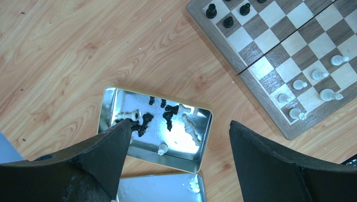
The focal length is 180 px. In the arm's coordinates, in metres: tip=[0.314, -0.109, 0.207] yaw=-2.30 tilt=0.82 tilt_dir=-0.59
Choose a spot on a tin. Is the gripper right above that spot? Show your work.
Tin: pixel (105, 110)
Where the gripper would land: (195, 104)
Gap right in the picture ≈ -0.162 m
Gap up in the picture ≈ -0.014 m
Picture right, in the arm's axes = (cos(yaw), sin(yaw)) = (cos(-2.30), sin(-2.30)) = (-0.666, -0.746)
Picture up, in the arm's axes = (-sin(yaw), cos(yaw)) = (0.746, -0.666)
Move = gap right · picture right + gap up · picture up = -0.162 · (-0.666, -0.746) + (-0.014) · (0.746, -0.666) = (0.097, 0.130) m
New position = tip + move = (0.314, -0.109) + (0.097, 0.130) = (0.411, 0.021) m
Distance to move = √(0.097² + 0.130²) = 0.162 m
Lined up (within 0.02 m)? 0.162 ≥ 0.02, so no
